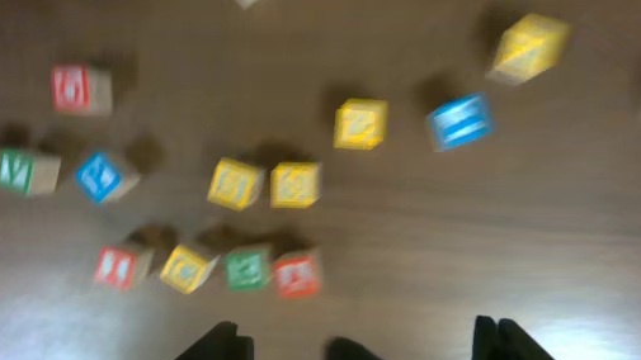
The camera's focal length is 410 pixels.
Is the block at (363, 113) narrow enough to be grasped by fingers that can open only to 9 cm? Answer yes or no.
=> Yes.
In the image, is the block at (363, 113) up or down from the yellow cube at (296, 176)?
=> Up.
